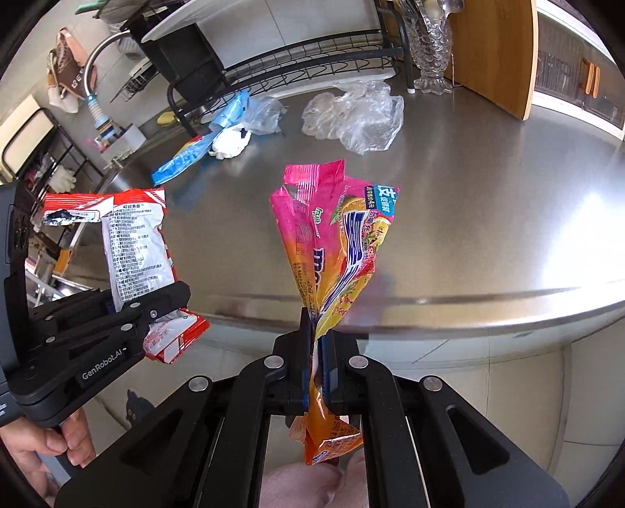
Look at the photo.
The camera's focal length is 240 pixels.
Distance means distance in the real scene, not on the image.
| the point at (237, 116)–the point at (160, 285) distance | 27.8cm |
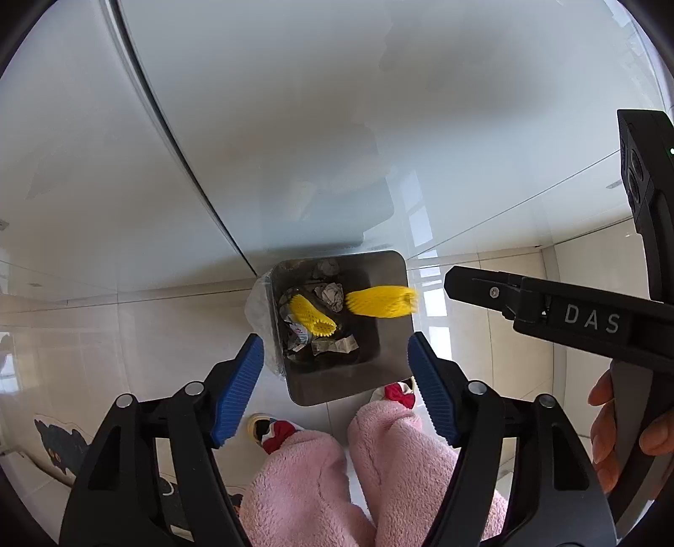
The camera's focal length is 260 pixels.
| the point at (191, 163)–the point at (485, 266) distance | 88.5cm |
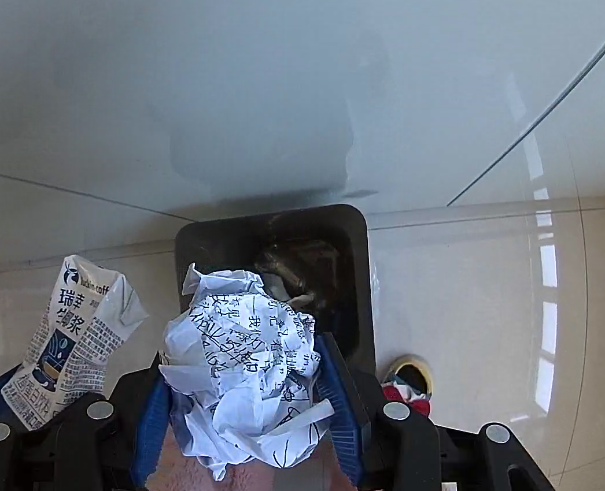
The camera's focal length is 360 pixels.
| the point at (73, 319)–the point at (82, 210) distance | 26.1cm |
